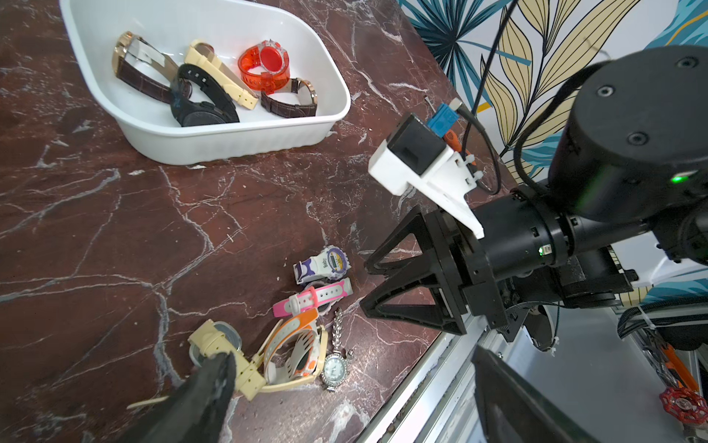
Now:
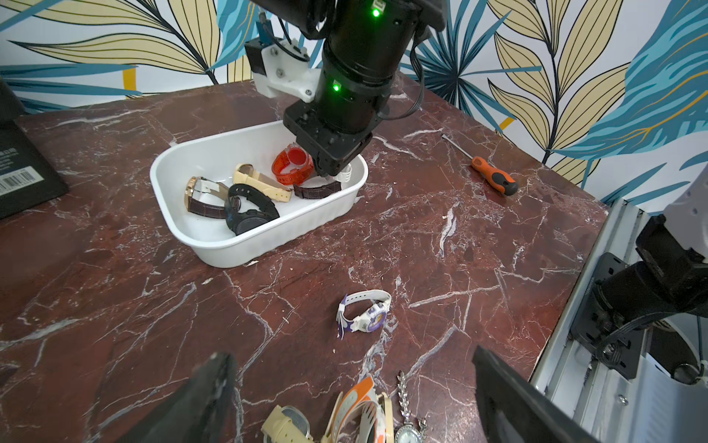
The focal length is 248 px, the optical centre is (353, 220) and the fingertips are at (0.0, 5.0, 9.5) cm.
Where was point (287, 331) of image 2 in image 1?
[230, 249]
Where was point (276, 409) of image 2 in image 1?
[207, 323]
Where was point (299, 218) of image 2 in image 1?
[264, 132]
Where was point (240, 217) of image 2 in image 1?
[191, 107]
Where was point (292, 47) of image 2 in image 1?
out of view
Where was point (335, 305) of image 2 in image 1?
[286, 235]
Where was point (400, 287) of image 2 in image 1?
[354, 233]
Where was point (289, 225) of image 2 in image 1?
[250, 135]
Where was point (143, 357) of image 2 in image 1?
[36, 241]
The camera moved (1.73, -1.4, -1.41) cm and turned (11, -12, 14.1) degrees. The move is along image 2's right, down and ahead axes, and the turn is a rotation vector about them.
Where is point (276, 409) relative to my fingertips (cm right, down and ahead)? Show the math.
Same point in image 1: (207, 323)
Lens distortion: small
Without the rotation = (207, 323) rotated by (-11, 12, -14.1) degrees = (292, 400)
Shift in x = 292 - 276 = 16 px
Pixels from centre = 292 - 353 = -61 px
Depth = (focal length * move right - pixels from centre * move ahead) / shift = (248 * 1.73 - (-61) * (-1.41)) / 16 = (429.04 - 86.01) / 16 = 343.03 / 16 = 21.4 cm
Right of the camera: about -6.7 cm
Down from the camera: about 15.3 cm
Offset = (right, down, depth) - fingertips = (-6.7, 15.3, 21.4) - (0.0, 5.0, 9.5) = (-6.7, 10.3, 11.9) cm
Is that point where the fingertips would close? no
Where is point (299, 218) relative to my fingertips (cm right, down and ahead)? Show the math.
Same point in image 1: (264, 132)
Lens distortion: small, but non-square pixels can throw off triangulation
Depth: about 29.0 cm
Right of the camera = (x - centre x) * depth / focal length = (299 - 353) * 29.0 / 248 = -6.3 cm
Down from the camera = (y - centre y) * depth / focal length = (218 - 220) * 29.0 / 248 = -0.2 cm
Offset = (right, down, depth) - fingertips = (-6.3, -0.2, 29.0) - (0.0, 5.0, 9.5) = (-6.3, -5.2, 19.5) cm
Is that point where the fingertips would close? no
